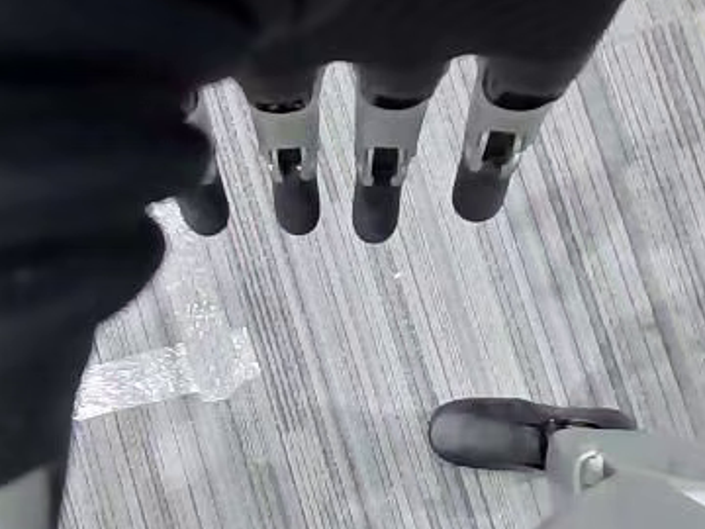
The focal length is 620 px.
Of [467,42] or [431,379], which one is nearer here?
[467,42]

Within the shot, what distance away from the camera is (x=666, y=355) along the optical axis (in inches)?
22.99

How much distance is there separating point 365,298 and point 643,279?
247 millimetres

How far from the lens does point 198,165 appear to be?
0.07m

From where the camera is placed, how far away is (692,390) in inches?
22.89

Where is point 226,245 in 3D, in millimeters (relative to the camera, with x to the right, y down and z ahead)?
(-124, -18, 600)

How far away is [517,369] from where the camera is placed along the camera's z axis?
0.58 meters

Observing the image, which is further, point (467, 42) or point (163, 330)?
point (163, 330)

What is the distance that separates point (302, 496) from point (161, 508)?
0.499 ft

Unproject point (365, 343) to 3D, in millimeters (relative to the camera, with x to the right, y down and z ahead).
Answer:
(11, 76, 590)

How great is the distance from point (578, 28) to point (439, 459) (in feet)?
1.74

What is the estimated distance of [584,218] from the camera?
1.929ft

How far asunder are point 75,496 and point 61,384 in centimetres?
66.0

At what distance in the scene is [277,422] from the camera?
0.60m

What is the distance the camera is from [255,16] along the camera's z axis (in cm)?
6.8

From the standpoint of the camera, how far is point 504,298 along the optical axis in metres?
0.58

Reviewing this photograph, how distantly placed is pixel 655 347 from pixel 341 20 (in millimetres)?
574

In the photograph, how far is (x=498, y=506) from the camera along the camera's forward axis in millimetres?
583

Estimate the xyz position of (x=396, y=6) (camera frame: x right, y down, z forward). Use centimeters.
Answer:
(0.6, -3.5, 8.7)

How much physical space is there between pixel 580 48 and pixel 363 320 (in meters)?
0.49
